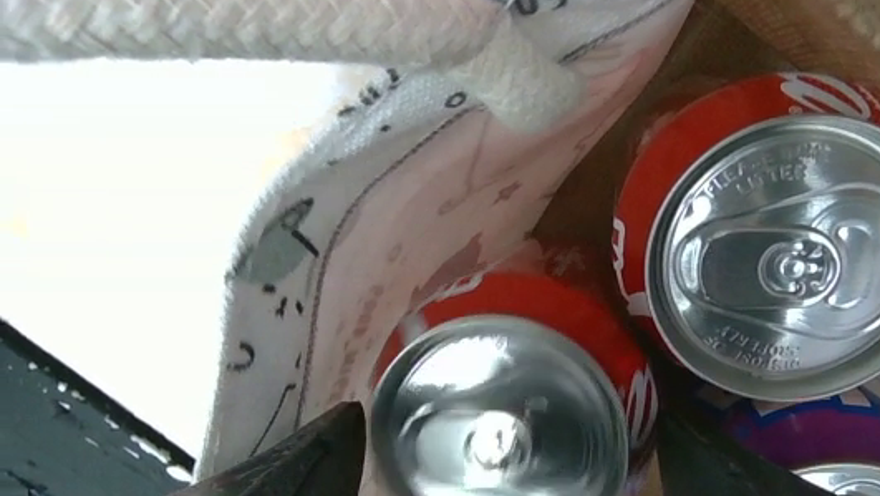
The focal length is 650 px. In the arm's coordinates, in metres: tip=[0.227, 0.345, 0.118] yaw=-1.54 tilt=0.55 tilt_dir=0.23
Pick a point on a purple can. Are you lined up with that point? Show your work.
Purple can: pixel (837, 437)
Spot straight below the gripper: (514, 410)
Error right in the image ≈ 0.068 m
Error up in the image ≈ 0.004 m
Image right, in the arm's axes = (cos(yaw), sin(yaw)) = (cos(-1.54), sin(-1.54)) = (0.031, -1.000)
Image up, in the arm's axes = (-sin(yaw), cos(yaw)) = (1.000, 0.031)
Move = error right × image right + error up × image up = 0.068 × (0.031, -1.000) + 0.004 × (1.000, 0.031) = (0.006, -0.068) m
New position = tip + move = (0.227, 0.345) + (0.006, -0.068) = (0.233, 0.277) m
Length of the move = √(0.006² + (-0.068)²) = 0.068 m
Lined up (within 0.02 m)? 0.068 ≥ 0.02, so no
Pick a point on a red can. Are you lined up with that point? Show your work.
Red can: pixel (498, 448)
Spot straight below the gripper: (514, 410)
Error right in the image ≈ 0.000 m
Error up in the image ≈ 0.005 m (measured in the arm's xy plane; from this camera angle, the point appears below the landing spot)
Image right, in the arm's axes = (cos(yaw), sin(yaw)) = (cos(-1.54), sin(-1.54)) = (0.031, -1.000)
Image up, in the arm's axes = (-sin(yaw), cos(yaw)) = (1.000, 0.031)
Move = error right × image right + error up × image up = 0.000 × (0.031, -1.000) + 0.005 × (1.000, 0.031) = (0.005, 0.000) m
New position = tip + move = (0.227, 0.345) + (0.005, 0.000) = (0.232, 0.345) m
Length of the move = √(0.005² + 0.000²) = 0.005 m
Lined up (within 0.02 m)? 0.005 < 0.02, so yes
